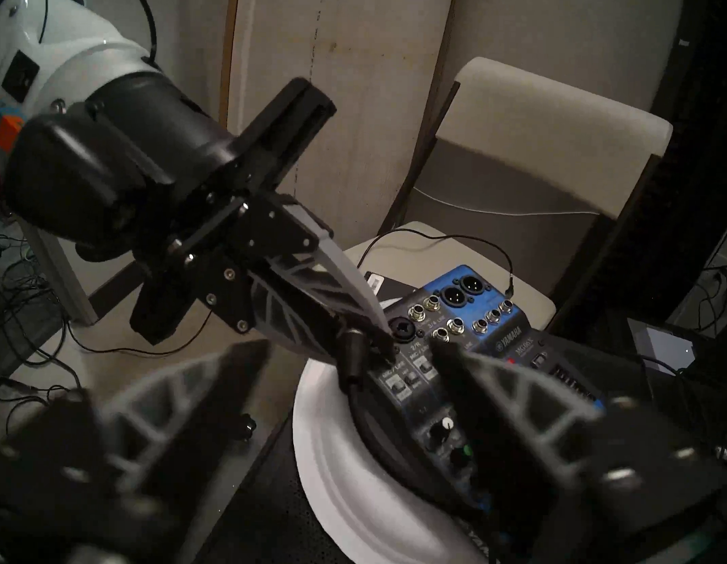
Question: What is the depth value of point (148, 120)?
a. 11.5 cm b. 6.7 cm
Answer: a.

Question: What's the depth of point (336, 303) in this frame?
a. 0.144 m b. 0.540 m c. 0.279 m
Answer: a.

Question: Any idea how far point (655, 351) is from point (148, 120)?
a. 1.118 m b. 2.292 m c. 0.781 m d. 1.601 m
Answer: a.

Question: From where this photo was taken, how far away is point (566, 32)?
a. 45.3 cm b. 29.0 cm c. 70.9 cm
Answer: c.

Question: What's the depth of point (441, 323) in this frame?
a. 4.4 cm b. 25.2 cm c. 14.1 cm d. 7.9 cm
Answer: b.

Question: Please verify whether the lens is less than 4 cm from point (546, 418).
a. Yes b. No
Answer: b.

